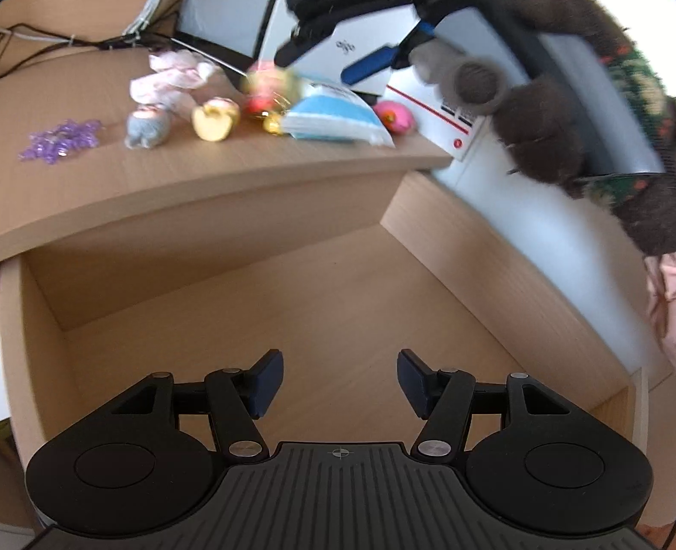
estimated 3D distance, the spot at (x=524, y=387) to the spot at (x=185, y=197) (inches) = 10.5
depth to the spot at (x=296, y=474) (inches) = 2.0
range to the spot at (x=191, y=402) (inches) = 3.4
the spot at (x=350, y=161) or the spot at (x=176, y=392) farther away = spot at (x=350, y=161)
